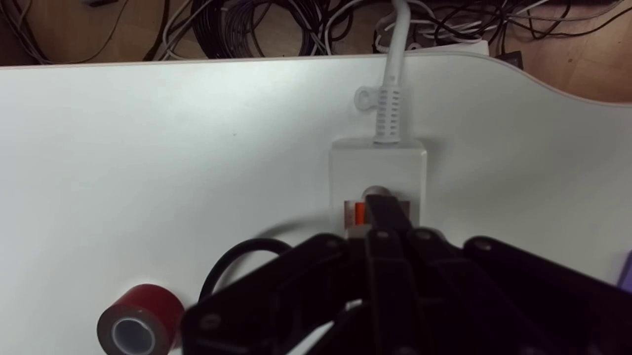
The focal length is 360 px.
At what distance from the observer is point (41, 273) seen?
268mm

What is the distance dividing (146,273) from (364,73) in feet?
0.66

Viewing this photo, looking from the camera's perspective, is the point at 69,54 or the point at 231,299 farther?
the point at 69,54

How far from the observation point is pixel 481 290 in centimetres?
9.2

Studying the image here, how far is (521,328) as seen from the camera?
7.6cm

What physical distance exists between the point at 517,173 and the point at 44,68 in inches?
11.56

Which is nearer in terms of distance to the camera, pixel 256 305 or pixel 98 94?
pixel 256 305

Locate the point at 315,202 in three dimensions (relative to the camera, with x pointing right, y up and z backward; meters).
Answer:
(-0.002, -0.015, -0.228)

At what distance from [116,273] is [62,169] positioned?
8.1 cm

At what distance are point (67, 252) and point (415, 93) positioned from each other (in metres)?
0.26

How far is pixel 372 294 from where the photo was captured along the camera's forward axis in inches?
3.53

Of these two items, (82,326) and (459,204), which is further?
(82,326)

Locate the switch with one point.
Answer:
(360, 213)

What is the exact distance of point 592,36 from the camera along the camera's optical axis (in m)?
0.82

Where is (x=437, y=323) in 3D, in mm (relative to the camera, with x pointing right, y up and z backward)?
(29, -35, -87)

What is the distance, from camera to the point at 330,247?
0.12 metres

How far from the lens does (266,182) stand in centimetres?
22.9

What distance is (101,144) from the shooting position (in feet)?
0.77
